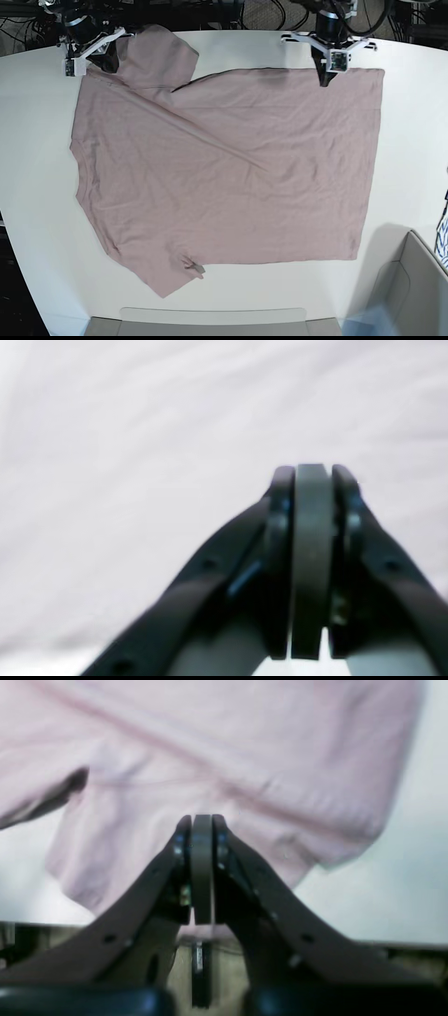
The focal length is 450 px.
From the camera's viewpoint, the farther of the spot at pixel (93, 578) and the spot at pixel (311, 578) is the spot at pixel (93, 578).
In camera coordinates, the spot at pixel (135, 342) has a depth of twenty-six centimetres.
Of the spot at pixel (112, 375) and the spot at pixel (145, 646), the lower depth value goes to the spot at pixel (145, 646).
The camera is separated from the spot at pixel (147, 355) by twenty-six centimetres.
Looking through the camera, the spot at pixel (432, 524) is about eighteen centimetres away.
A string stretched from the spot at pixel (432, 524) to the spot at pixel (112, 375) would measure nineteen centimetres.
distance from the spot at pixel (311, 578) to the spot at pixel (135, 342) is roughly twenty-one centimetres
